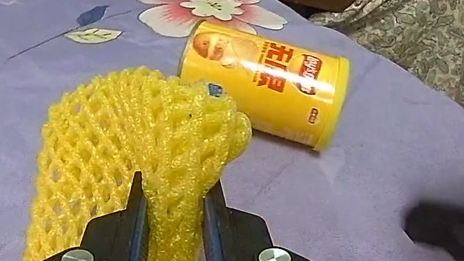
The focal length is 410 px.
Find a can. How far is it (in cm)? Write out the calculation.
Position in the image: (291, 90)
Endpoints: (182, 54), (341, 107)
Span in the image = √((341 - 182)² + (107 - 54)²) = 168 px
Actual span ≈ 11.0 cm
Depth = focal length · actual span / span in the image = 410 · 11.0 / 168 = 26.8 cm
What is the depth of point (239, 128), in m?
0.14
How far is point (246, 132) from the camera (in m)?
0.14
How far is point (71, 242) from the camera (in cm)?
12.5
